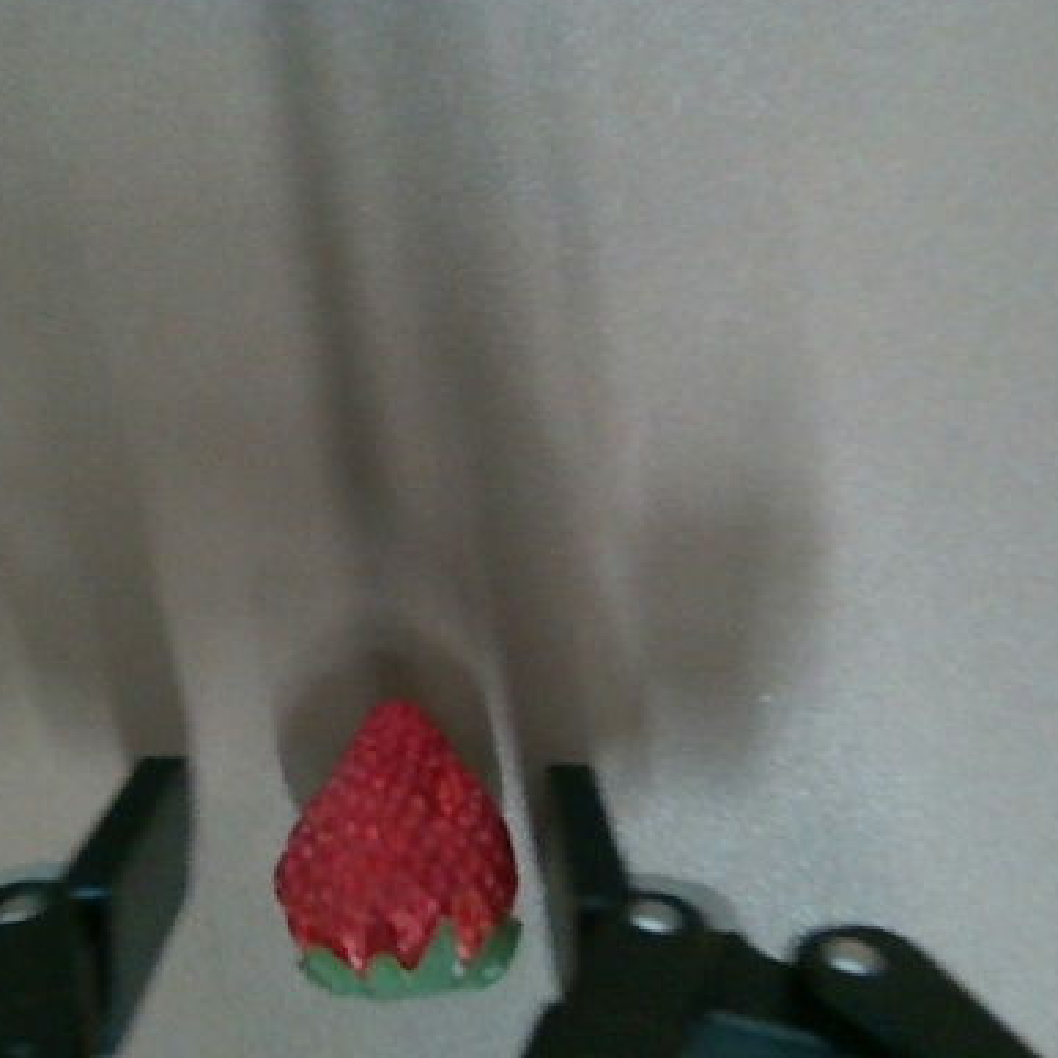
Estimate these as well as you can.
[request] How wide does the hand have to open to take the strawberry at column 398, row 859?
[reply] About 2.9 cm across.
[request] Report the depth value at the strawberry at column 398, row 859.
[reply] Estimated at 12.8 cm.
